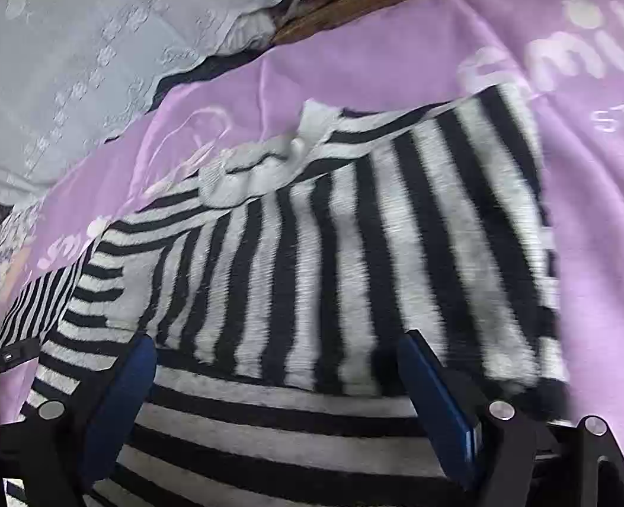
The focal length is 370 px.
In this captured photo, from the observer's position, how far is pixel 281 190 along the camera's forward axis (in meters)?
0.248

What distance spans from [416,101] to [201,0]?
0.487m

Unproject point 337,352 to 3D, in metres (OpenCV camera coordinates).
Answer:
(0.011, 0.043, 0.153)

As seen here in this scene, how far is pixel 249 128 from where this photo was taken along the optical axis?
1.222ft

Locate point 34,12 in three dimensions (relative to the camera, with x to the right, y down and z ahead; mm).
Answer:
(-576, -512, 475)

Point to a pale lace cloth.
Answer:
(99, 13)

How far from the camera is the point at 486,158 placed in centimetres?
16.2

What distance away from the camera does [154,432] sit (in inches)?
6.50

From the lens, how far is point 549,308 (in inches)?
4.46

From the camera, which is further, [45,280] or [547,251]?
[45,280]

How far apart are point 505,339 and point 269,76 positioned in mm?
372

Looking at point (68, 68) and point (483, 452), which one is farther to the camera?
point (68, 68)

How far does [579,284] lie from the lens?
121 mm

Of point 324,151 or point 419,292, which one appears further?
point 324,151

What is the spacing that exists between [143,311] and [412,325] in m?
0.206

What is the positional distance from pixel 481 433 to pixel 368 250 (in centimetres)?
11.6

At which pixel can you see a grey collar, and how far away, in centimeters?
(265, 168), 29.3 centimeters

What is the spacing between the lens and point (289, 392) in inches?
6.28

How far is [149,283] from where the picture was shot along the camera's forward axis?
271mm
